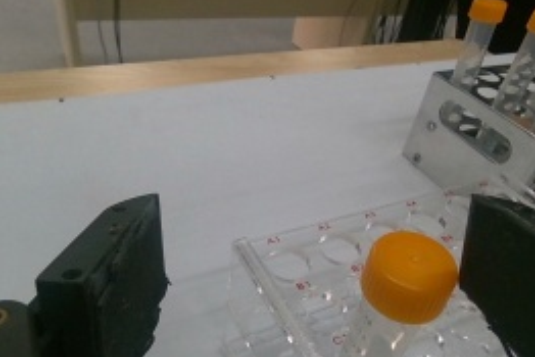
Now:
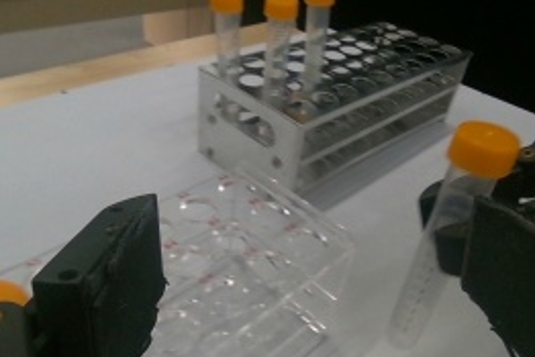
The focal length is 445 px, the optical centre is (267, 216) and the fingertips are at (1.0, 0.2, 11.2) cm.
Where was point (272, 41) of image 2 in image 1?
[525, 57]
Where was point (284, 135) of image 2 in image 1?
[524, 154]
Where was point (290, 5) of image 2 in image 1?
out of view
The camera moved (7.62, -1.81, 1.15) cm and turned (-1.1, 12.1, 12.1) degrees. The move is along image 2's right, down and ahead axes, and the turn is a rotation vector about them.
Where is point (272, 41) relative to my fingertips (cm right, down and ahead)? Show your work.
Same point in image 1: (525, 57)
Lens distortion: small
Corrected for the turn = (525, 57) rotated by (1.1, -12.1, -12.1) degrees = (378, 24)
Parallax in x = 378 - 272 = 106 px
Pixels from centre = 378 - 267 = 111 px
Depth = (focal length * move right - pixels from centre * move ahead) / parallax = (445 * 7.62 - 111 * 1.15) / 106 = (3390.9 - 127.65) / 106 = 3263.25 / 106 = 30.8 cm
Right of the camera = (x - centre x) * depth / focal length = (272 - 267) * 30.8 / 445 = 0.3 cm
Down from the camera = (y - centre y) * depth / focal length = (41 - 216) * 30.8 / 445 = -12.1 cm
Offset = (right, down, depth) - fingertips = (0.3, -12.1, 30.8) - (1.0, 0.2, 11.2) = (-0.7, -12.3, 19.6) cm
Would closing now pinch that exact spot? no
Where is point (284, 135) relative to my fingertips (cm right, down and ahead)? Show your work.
Same point in image 1: (524, 154)
Lens distortion: small
Corrected for the turn = (524, 154) rotated by (1.1, -12.1, -12.1) degrees = (395, 112)
Parallax in x = 395 - 284 = 111 px
Pixels from centre = 395 - 267 = 128 px
Depth = (focal length * move right - pixels from centre * move ahead) / parallax = (445 * 7.62 - 128 * 1.15) / 111 = (3390.9 - 147.2) / 111 = 3243.7 / 111 = 29.2 cm
Right of the camera = (x - centre x) * depth / focal length = (284 - 267) * 29.2 / 445 = 1.1 cm
Down from the camera = (y - centre y) * depth / focal length = (135 - 216) * 29.2 / 445 = -5.3 cm
Offset = (right, down, depth) - fingertips = (1.1, -5.3, 29.2) - (1.0, 0.2, 11.2) = (0.1, -5.5, 18.0) cm
Would closing now pinch that exact spot? no
